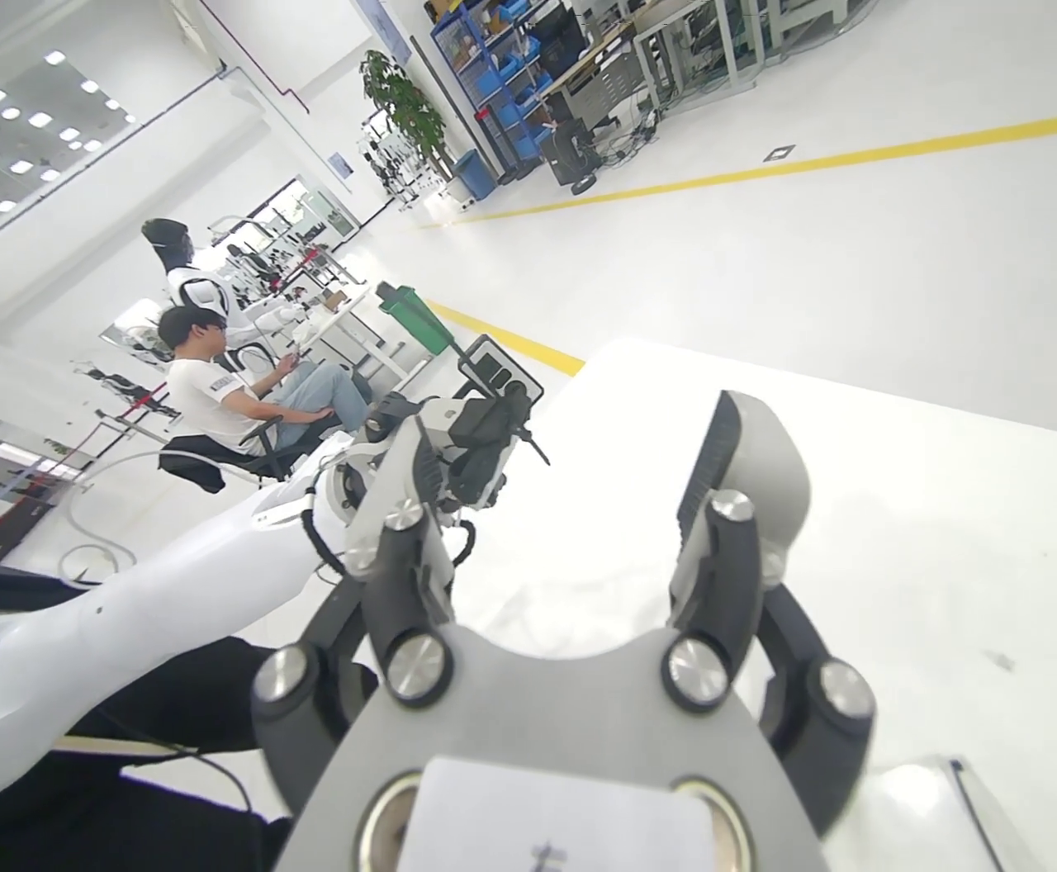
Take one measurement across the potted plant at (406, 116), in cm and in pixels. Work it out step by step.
Real span ≈ 49.7 cm
Edges: (396, 126), (426, 99)
Span in the image = sqrt((426 - 396)^2 + (126 - 99)^2) = 40 px
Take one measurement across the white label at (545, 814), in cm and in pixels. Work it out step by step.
Real span ≈ 3.5 cm
Edges: (412, 814), (709, 814)
Span in the image = 709 - 412 = 297 px
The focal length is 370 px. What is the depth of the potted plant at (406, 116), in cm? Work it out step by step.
Distance from the camera = focal length * real span / span in the image = 370 * 49.7 / 40 = 459.7 cm
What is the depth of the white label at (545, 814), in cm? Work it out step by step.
Distance from the camera = focal length * real span / span in the image = 370 * 3.5 / 297 = 4.4 cm
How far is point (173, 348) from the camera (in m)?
1.66
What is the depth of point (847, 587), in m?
0.29
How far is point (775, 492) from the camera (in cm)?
7.9
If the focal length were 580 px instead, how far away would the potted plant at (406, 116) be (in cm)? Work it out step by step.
Distance from the camera = focal length * real span / span in the image = 580 * 49.7 / 40 = 720.6 cm
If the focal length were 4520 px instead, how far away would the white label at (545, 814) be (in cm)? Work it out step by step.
Distance from the camera = focal length * real span / span in the image = 4520 * 3.5 / 297 = 53.3 cm
